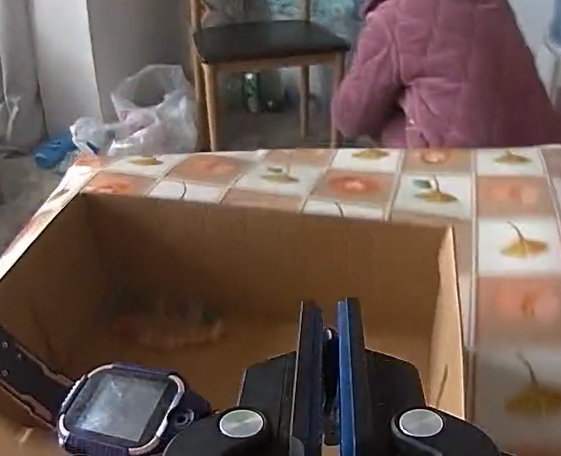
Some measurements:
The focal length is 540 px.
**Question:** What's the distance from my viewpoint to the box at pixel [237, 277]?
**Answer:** 401 millimetres

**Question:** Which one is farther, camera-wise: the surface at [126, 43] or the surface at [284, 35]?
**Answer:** the surface at [126, 43]

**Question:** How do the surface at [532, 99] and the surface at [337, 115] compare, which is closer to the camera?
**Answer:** the surface at [532, 99]

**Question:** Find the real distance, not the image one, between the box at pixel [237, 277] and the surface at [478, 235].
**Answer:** 258 millimetres

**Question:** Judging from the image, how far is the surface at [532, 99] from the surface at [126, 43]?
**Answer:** 1360 millimetres

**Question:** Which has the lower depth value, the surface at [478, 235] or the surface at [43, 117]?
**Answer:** the surface at [478, 235]

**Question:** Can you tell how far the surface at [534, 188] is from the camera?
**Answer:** 585 millimetres

